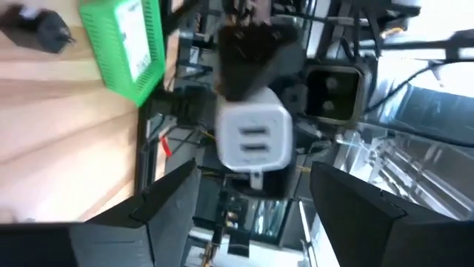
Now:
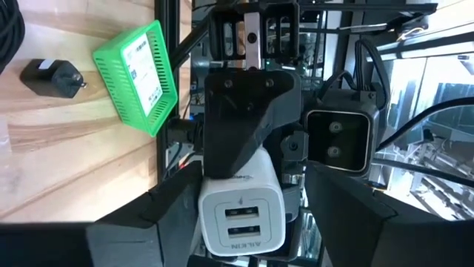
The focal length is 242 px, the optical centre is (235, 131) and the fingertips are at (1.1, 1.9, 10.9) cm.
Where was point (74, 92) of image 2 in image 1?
[59, 47]
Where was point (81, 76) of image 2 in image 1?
[68, 31]
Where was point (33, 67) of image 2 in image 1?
[13, 12]
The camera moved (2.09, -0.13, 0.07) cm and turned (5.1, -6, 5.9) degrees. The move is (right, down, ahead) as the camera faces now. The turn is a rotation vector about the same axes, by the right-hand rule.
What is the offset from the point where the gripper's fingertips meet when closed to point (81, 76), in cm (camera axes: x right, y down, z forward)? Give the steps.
Match in image 1: (68, 31)
Lens distortion: small
With the camera's turn undone = (68, 31) rotated by (-5.1, 6, -5.9) degrees = (100, 75)
Parallax in x = 100 − 81 = 19 px
Pixels from centre = 100 − 235 = -135 px
Depth = (focal length × move right − pixels from centre × move ahead) / parallax = (242 × 2.09 − (-135) × 0.07) / 19 = (505.78 − (-9.45)) / 19 = 515.23 / 19 = 27.1 cm
Right of the camera ≈ -17.5 cm
Down from the camera ≈ -6.2 cm
From the fingertips = (right, down, depth) − fingertips = (-17.5, -6.2, 27.1) − (1.1, 1.9, 10.9) = (-18.6, -8.1, 16.2) cm
Between the fingers? no
